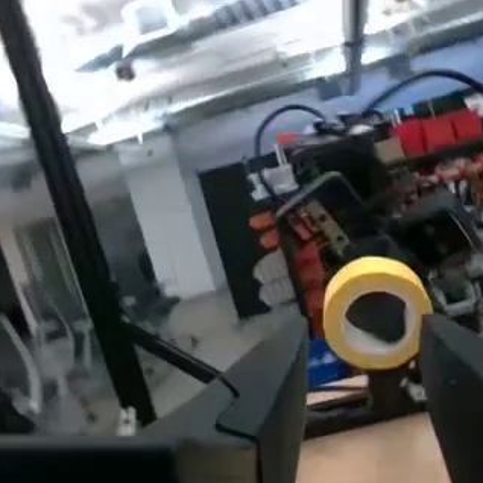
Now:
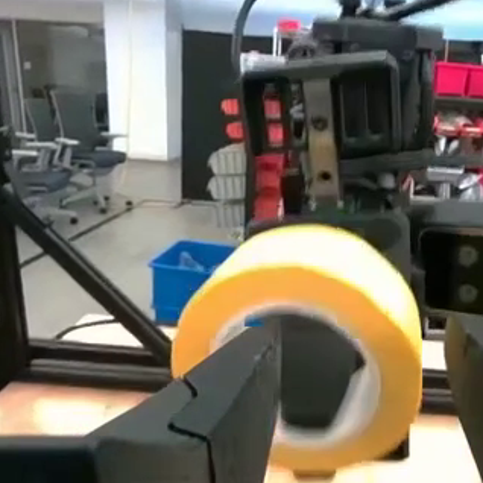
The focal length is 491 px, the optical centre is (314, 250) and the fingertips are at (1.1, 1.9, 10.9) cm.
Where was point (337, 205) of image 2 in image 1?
[353, 247]
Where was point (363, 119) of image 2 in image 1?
[351, 195]
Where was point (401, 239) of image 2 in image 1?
[390, 245]
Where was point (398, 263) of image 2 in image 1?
[395, 256]
